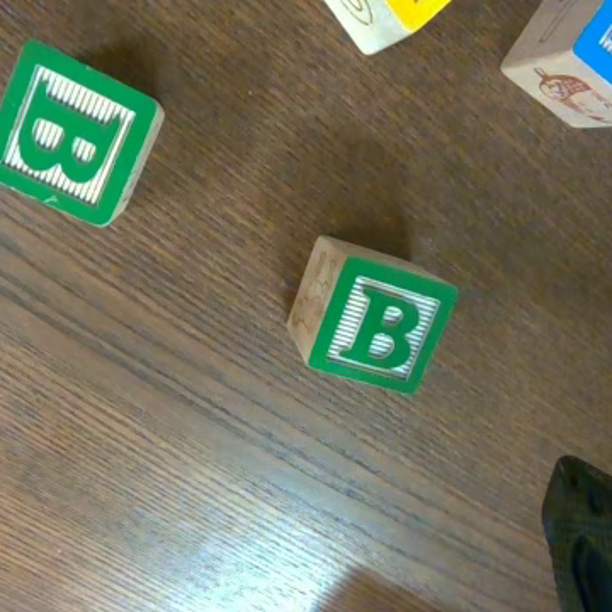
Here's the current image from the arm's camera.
Relative to the gripper's current aim, how far over and up or down is the block at pixel (77, 121)? In centimeters, please.

left by 3.4; up by 5.6

Determine if the wooden cube at pixel (376, 28) is positioned left of the end effector.

no

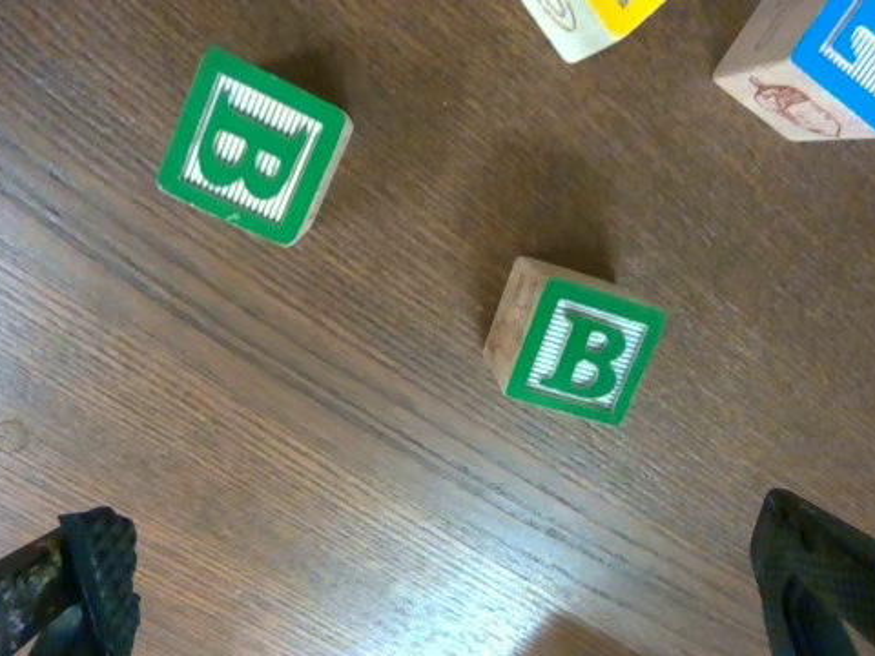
Relative to the gripper's current aim, how far over and up or down is the wooden cube at pixel (584, 26)? In centimeters, please.

right by 3.5; up by 7.5

Determine if the block at pixel (261, 135) is positioned left of the end effector.

yes

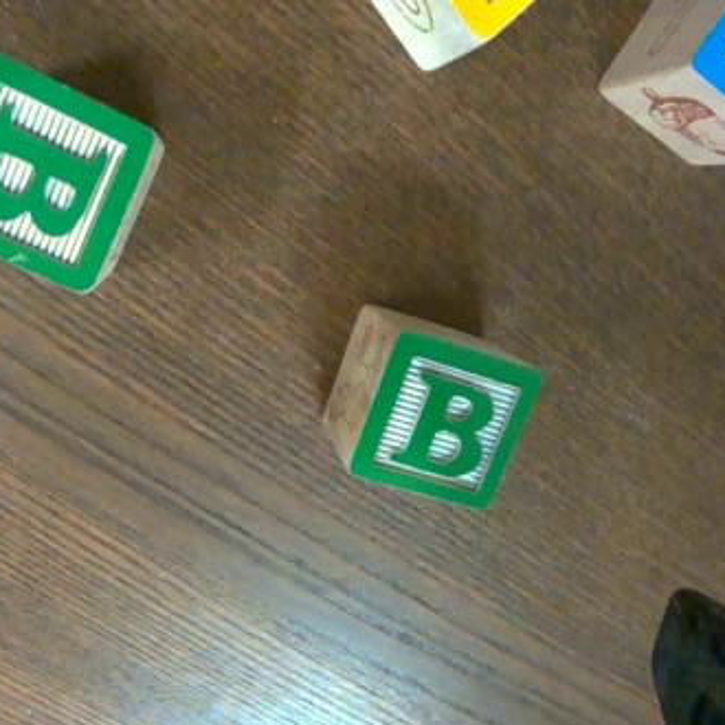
Relative to the gripper's current aim, how far over and up or down is the block at pixel (51, 163)? In centimeters, please.

left by 3.4; up by 5.5

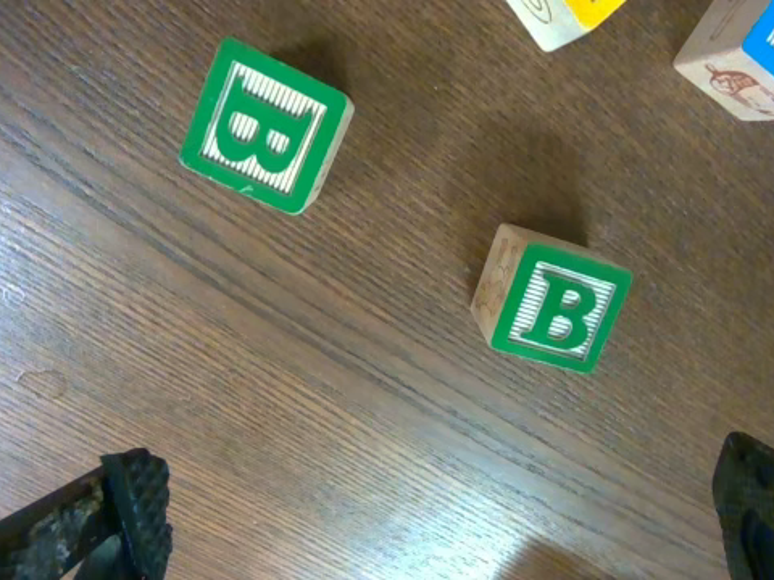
Relative to the gripper's current aim, how far over and up or down is the block at pixel (271, 115)? In centimeters, please.

left by 3.4; up by 5.6

